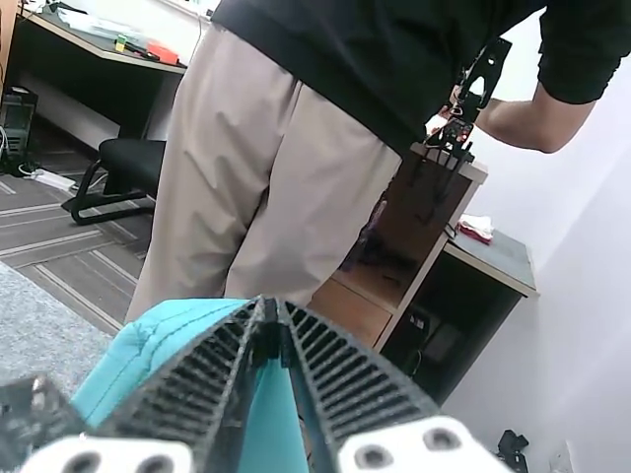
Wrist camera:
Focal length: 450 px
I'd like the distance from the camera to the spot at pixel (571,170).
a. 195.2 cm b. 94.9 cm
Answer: b.
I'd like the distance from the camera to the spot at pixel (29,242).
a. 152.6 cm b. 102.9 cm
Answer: b.
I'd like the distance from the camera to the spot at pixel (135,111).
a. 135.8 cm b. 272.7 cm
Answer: a.
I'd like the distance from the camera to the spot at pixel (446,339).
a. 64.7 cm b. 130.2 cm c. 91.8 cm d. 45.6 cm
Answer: c.
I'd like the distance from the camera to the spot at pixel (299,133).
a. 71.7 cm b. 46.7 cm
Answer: b.
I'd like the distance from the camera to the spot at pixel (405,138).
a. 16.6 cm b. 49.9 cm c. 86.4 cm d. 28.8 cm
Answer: b.
